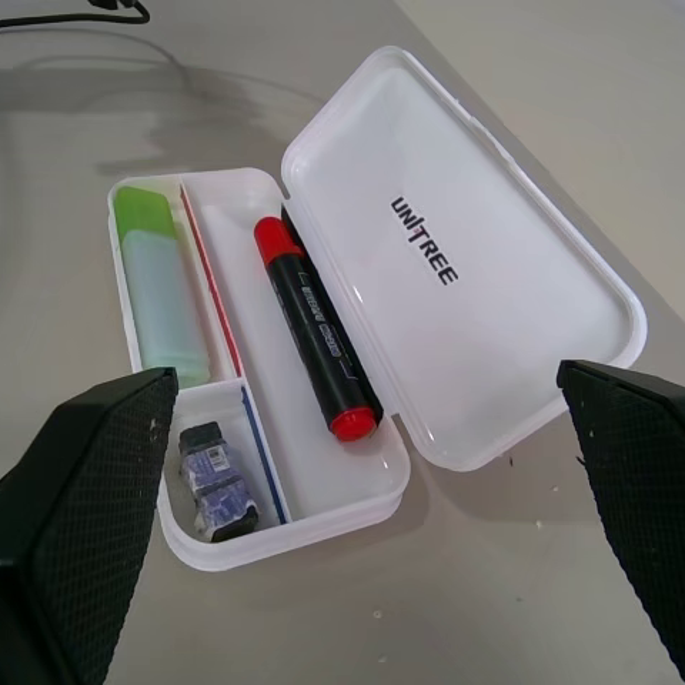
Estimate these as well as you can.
Q1. Say the depth of the lid at pixel 464,286. A rough figure will do.
A1. 22 cm

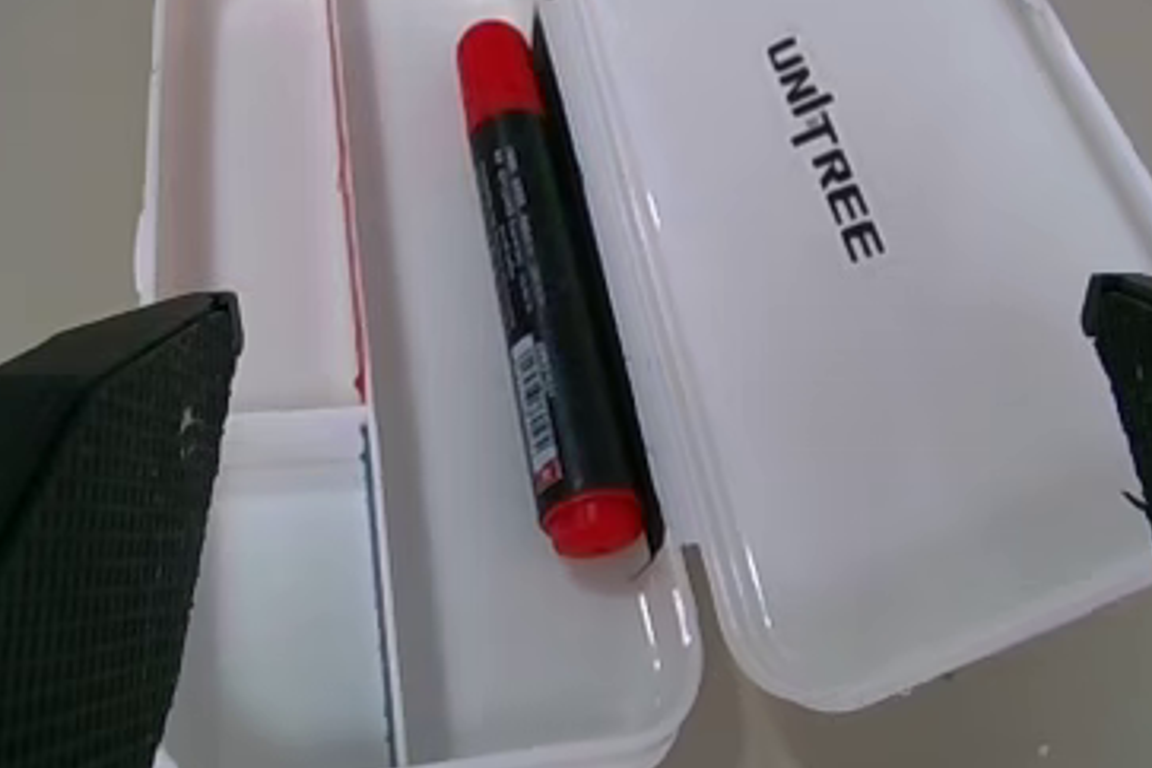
Q2. Say the depth of the marker. A rough figure will do.
A2. 21 cm

